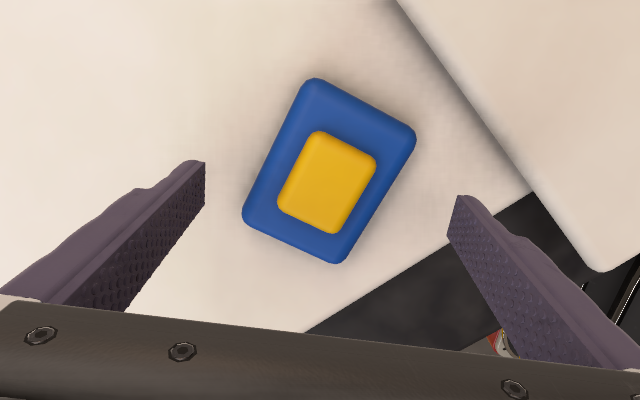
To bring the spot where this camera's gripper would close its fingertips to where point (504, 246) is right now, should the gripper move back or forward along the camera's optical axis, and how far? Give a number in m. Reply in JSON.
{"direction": "back", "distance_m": 0.055}

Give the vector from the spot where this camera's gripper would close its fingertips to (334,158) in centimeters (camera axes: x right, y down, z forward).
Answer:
(0.3, -2.1, -0.2)

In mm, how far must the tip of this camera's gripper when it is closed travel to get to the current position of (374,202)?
30

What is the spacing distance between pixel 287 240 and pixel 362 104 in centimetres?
8.8

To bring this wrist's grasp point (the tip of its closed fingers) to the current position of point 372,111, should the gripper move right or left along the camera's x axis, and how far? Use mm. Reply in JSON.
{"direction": "right", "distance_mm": 22}

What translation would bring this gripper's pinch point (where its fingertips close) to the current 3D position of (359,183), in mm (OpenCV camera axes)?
(16, -8, 3)

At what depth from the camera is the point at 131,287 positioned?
130 millimetres

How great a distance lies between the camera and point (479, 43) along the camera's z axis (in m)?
0.189

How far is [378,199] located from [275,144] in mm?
64

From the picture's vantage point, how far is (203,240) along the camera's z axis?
9.99 inches

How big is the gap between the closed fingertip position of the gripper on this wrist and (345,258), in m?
0.049

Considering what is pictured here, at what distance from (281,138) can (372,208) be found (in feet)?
0.209

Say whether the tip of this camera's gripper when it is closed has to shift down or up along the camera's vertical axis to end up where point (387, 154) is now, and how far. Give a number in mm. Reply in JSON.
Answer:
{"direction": "up", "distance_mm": 24}

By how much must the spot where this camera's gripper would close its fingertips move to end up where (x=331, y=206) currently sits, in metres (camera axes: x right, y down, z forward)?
(0.001, 0.004, 0.008)

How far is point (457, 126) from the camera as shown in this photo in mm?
225

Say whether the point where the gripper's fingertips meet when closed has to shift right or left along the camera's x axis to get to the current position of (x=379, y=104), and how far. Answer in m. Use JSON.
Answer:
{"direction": "right", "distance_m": 0.028}

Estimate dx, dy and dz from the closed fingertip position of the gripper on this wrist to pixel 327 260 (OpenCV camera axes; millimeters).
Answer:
(0, 36, 31)

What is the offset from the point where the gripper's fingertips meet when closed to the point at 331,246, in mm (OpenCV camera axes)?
(2, 27, 26)

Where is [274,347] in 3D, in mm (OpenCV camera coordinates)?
(-8, 27, 73)

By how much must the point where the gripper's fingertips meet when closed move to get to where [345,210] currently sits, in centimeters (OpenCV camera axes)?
(0.9, 0.6, 0.9)
